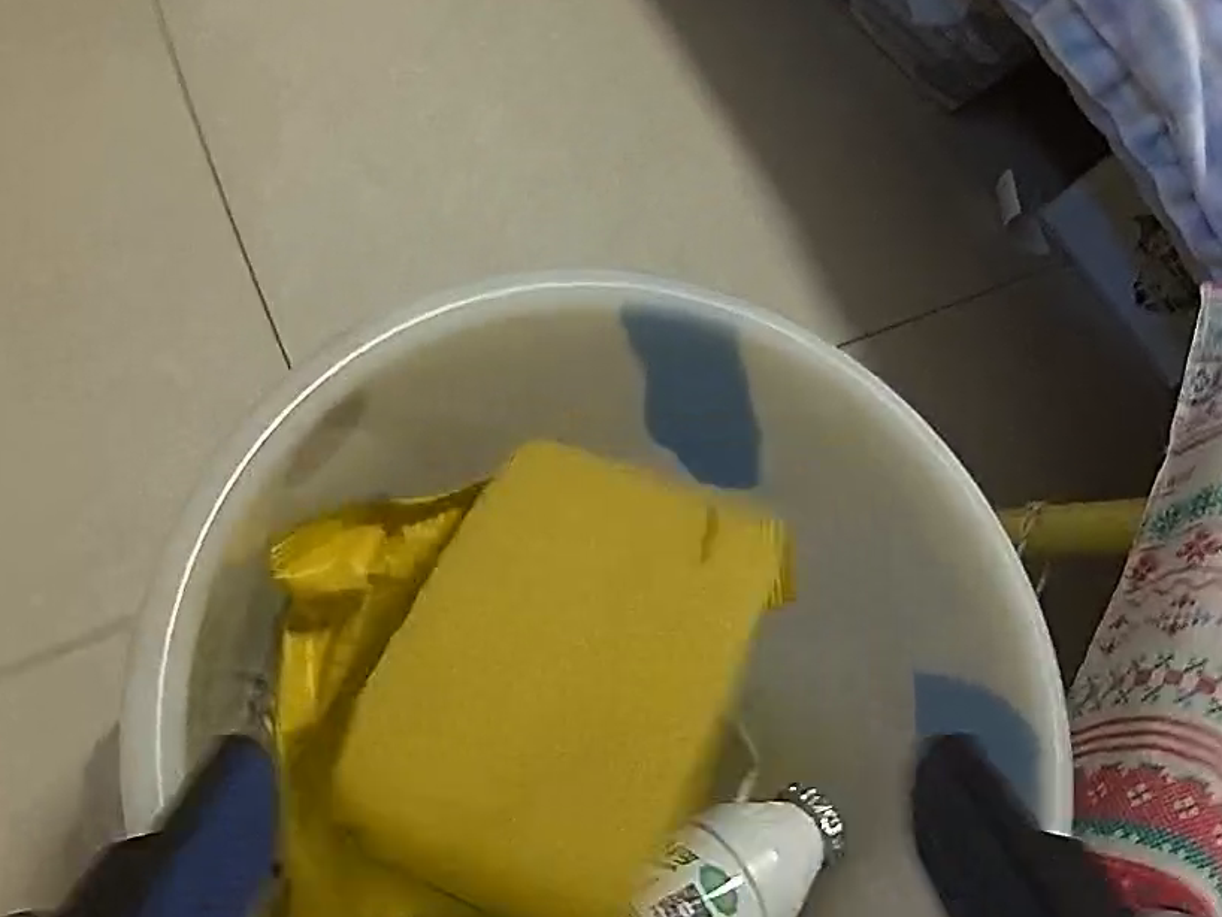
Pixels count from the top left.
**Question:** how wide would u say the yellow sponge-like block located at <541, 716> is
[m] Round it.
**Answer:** Around 0.07 metres.

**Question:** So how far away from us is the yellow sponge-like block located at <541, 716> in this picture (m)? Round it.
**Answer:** Around 0.18 metres.

